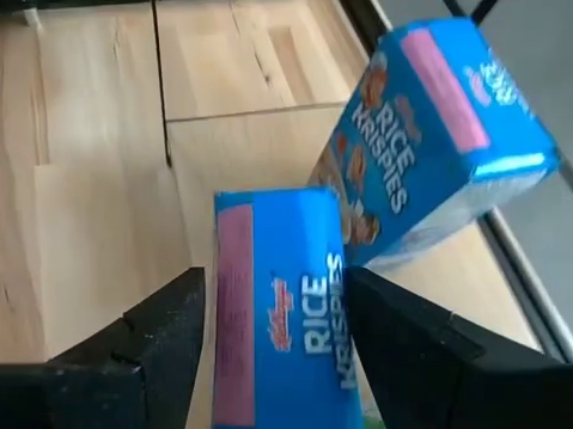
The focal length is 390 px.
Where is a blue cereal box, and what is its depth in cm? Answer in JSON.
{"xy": [439, 148], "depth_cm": 14.0}
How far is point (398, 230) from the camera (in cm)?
16.9
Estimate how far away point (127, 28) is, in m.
0.362
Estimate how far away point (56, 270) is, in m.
0.260
